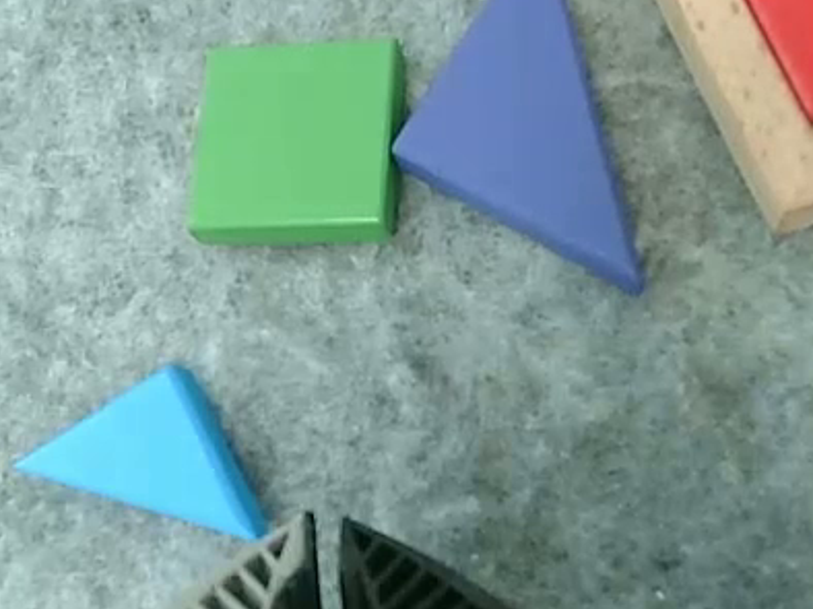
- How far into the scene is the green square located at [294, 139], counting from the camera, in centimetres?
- about 16 cm
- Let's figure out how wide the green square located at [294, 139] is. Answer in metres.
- about 0.03 m
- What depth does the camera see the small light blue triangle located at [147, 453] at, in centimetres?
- about 15 cm
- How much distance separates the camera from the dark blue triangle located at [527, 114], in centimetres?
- about 15 cm
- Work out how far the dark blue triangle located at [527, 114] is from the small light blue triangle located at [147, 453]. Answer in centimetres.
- about 8 cm
